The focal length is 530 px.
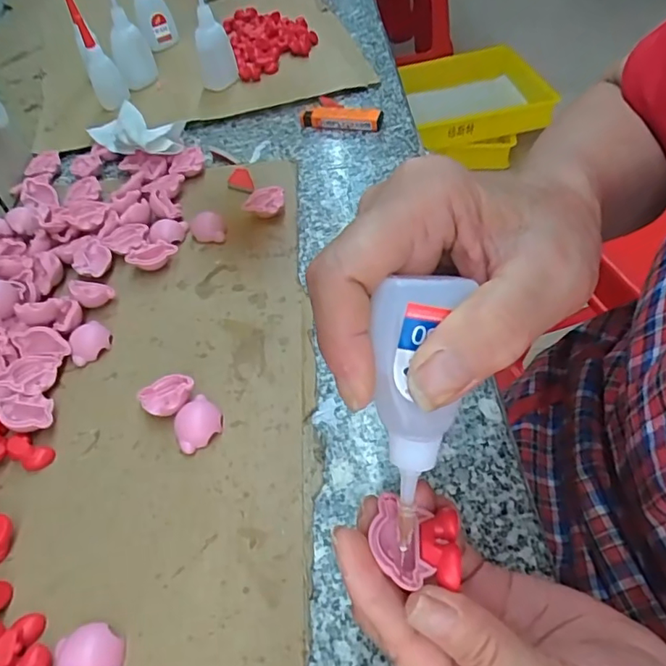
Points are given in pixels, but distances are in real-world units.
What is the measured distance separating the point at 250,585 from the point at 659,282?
0.803 ft

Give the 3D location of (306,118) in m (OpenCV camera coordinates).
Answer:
(-0.026, -0.213, 0.527)

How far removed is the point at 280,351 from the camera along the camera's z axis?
351mm

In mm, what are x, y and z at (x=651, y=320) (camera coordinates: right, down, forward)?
(146, -6, 246)

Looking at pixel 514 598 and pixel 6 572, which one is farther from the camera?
pixel 6 572

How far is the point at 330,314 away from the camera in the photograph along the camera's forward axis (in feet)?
0.515

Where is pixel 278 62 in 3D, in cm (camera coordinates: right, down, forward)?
(-6.3, -31.0, 60.7)

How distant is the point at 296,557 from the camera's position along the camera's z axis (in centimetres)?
26.6

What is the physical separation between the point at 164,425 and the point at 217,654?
13.0 centimetres

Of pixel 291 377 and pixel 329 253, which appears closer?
pixel 329 253

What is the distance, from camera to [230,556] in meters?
0.269

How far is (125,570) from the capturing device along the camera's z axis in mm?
270

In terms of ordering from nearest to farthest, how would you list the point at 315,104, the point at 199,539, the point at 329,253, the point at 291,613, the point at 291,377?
the point at 329,253 < the point at 291,613 < the point at 199,539 < the point at 291,377 < the point at 315,104

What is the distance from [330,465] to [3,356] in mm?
228

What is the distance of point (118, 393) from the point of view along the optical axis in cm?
34.1

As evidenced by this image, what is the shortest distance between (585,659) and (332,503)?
135 mm

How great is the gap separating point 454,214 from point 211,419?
20.4 cm

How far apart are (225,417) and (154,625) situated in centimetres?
11.3

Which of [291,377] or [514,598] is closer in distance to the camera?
[514,598]

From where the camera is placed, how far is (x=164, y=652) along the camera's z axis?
24.4 centimetres

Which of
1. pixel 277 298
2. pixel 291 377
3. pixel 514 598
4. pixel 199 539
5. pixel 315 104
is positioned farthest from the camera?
pixel 315 104

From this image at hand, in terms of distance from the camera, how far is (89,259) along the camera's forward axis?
413mm

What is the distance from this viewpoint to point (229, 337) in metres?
0.363
